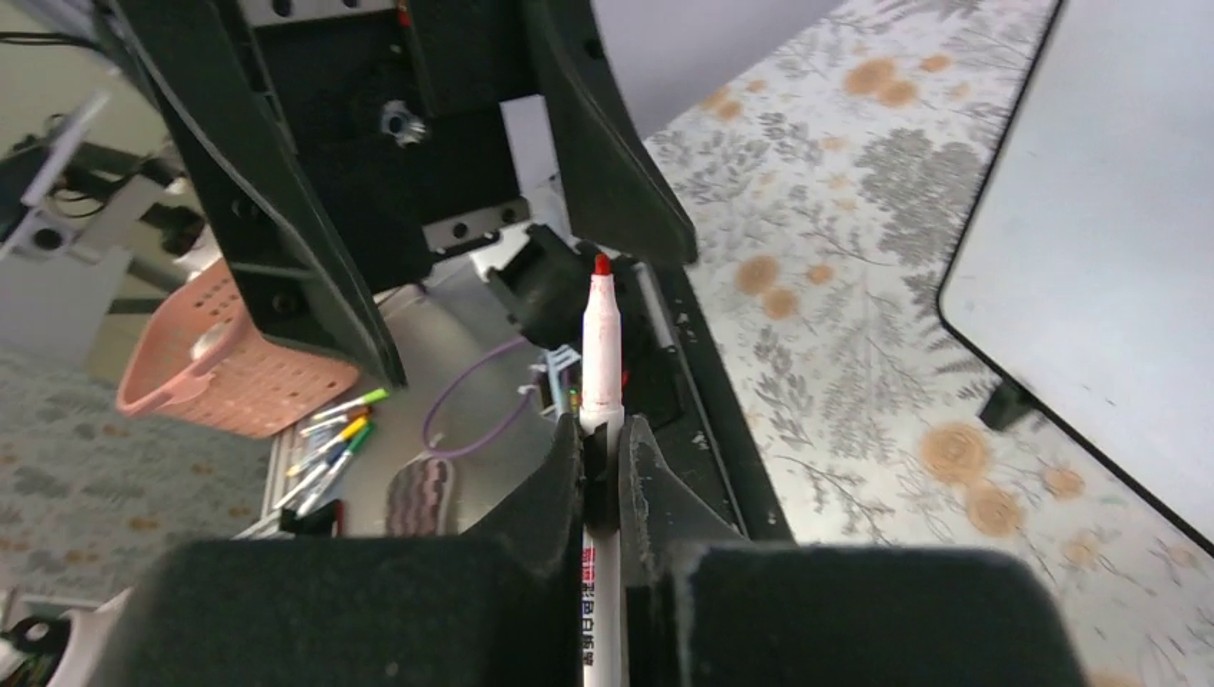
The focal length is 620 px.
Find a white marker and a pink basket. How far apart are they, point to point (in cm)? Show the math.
White marker: at (601, 345), depth ≈ 13.1 cm
Pink basket: at (216, 372), depth ≈ 69.5 cm
Offset across the image ≈ 44.7 cm
Depth offset = 69.5 − 13.1 = 56.4 cm
Distance = √(offset across the image² + depth offset²) = √(44.7² + 56.4²) = 72.0 cm
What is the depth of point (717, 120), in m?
0.651
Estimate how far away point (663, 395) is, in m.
0.514
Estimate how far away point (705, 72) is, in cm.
70.7
